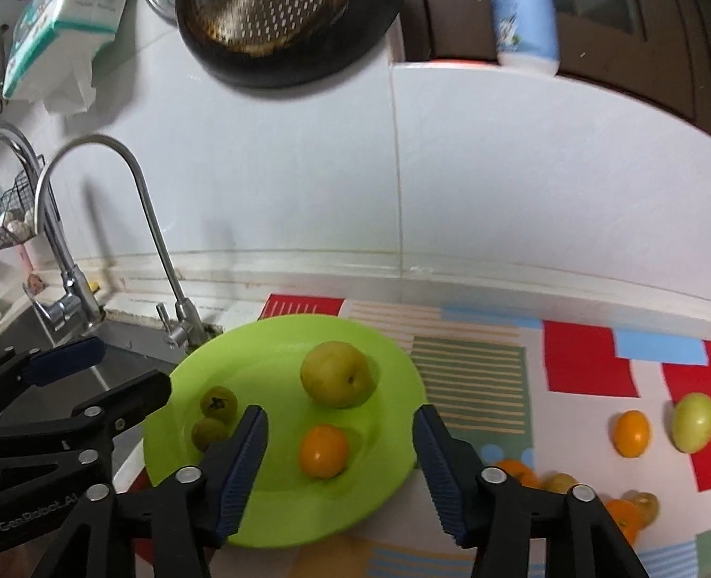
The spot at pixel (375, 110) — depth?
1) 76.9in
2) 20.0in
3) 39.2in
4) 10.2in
4
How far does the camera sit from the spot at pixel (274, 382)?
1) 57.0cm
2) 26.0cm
2
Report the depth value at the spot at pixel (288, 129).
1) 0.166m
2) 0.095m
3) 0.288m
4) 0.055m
3
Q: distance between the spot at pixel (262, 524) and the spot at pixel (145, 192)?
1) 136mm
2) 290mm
2
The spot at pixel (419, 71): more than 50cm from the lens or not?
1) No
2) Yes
1
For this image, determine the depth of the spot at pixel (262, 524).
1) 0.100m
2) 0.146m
2
